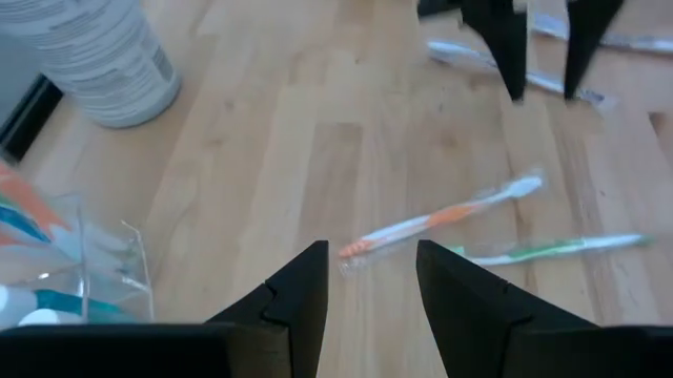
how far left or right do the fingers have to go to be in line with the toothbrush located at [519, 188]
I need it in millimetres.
right: 150 mm
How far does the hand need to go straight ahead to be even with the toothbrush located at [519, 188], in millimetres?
189 mm
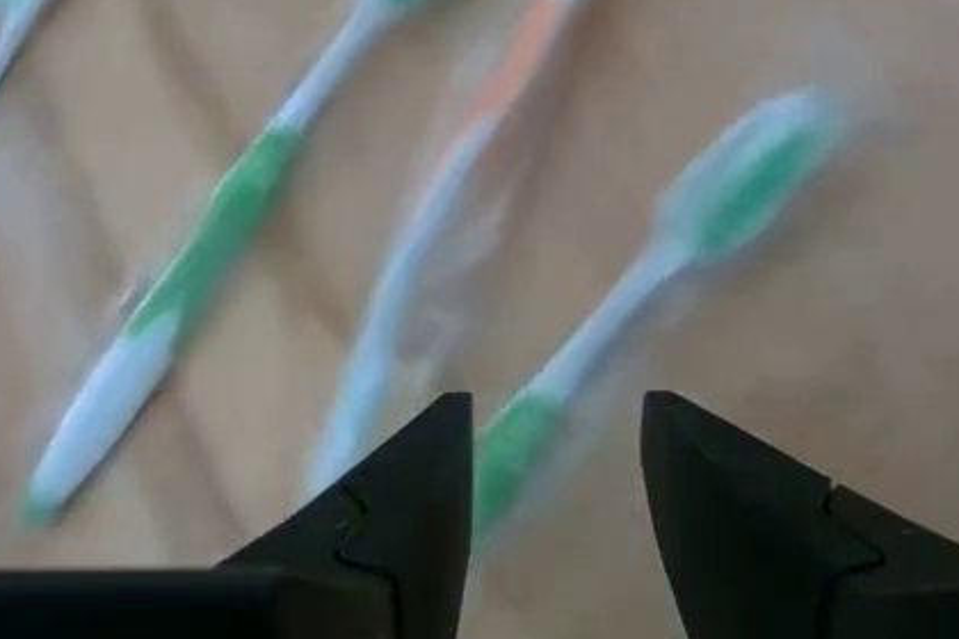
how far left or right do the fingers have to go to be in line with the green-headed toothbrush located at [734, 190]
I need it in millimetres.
right: 32 mm
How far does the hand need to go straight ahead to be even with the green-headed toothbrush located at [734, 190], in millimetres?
30 mm
